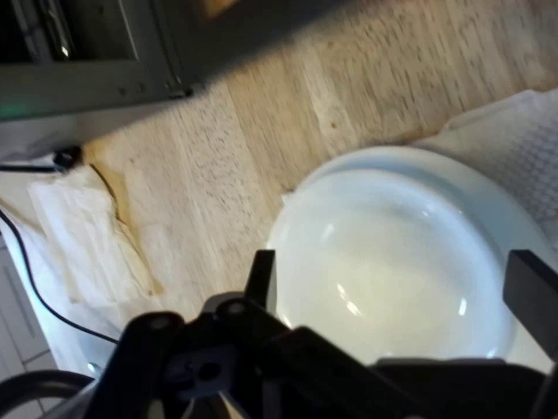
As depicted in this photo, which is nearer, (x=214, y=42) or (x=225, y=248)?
(x=214, y=42)

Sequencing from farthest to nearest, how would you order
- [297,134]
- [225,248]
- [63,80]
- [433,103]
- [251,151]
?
[225,248] > [251,151] > [297,134] > [63,80] > [433,103]

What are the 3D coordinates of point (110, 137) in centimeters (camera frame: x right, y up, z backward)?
(-15.7, 6.8, -41.5)

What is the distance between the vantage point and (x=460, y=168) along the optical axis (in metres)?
0.208

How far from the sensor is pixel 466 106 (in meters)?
0.219

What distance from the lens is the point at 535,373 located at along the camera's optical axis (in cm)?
8.9

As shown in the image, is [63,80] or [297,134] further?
[297,134]

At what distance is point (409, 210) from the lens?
0.693 ft

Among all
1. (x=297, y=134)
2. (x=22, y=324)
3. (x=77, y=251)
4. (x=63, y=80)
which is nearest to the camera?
(x=63, y=80)

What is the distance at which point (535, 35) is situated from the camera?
0.631ft

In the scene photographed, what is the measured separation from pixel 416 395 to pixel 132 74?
0.263 m

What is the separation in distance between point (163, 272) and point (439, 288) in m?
0.287

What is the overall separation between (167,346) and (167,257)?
0.323 m

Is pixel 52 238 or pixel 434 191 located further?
pixel 52 238

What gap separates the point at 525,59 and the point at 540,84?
14 mm

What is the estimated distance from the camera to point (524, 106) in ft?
0.657

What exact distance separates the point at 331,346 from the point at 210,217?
11.09 inches

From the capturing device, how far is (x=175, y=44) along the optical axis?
29.7 cm

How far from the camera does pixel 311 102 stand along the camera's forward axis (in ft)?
0.905

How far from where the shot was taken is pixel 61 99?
250mm

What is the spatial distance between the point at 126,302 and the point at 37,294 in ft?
0.639

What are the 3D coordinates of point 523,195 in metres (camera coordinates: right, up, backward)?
(0.125, 0.007, -0.209)

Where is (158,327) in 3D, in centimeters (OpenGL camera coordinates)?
(-2.9, -2.9, -10.6)
